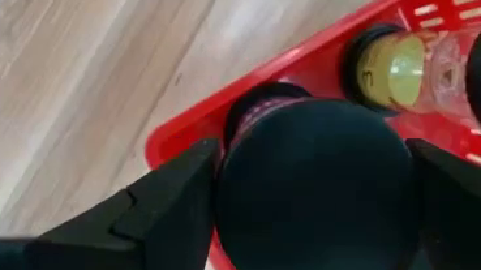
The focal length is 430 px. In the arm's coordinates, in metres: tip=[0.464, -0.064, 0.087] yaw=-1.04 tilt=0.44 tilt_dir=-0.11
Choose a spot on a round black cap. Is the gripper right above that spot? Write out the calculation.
Round black cap: pixel (312, 184)
Going straight down, the gripper lands at: (313, 155)
Error right in the image: about -0.007 m
Error up in the image: about -0.003 m
Image right, in the arm's axes = (cos(yaw), sin(yaw)) = (cos(-1.04), sin(-1.04)) = (0.506, -0.862)
Image up, in the arm's axes = (-sin(yaw), cos(yaw)) = (0.862, 0.506)
Move = error right * image right + error up * image up = -0.007 * (0.506, -0.862) + (-0.003) * (0.862, 0.506) = (-0.006, 0.005) m
New position = tip + move = (0.464, -0.064) + (-0.006, 0.005) = (0.458, -0.059) m
Length of the move = sqrt((-0.006)^2 + 0.005^2) = 0.008 m
Lined up (within 0.02 m)? 0.008 < 0.02, so yes
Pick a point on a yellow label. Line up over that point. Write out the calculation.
Yellow label: pixel (403, 68)
Going straight down, the gripper lands at: (313, 155)
Error right in the image: about 0.053 m
Error up in the image: about 0.023 m
Image right, in the arm's axes = (cos(yaw), sin(yaw)) = (cos(-1.04), sin(-1.04)) = (0.506, -0.862)
Image up, in the arm's axes = (-sin(yaw), cos(yaw)) = (0.862, 0.506)
Move = error right * image right + error up * image up = 0.053 * (0.506, -0.862) + 0.023 * (0.862, 0.506) = (0.047, -0.034) m
New position = tip + move = (0.464, -0.064) + (0.047, -0.034) = (0.511, -0.098) m
Length of the move = sqrt(0.047^2 + (-0.034)^2) = 0.058 m
Already lined up (within 0.02 m)? 0.058 >= 0.02, so no
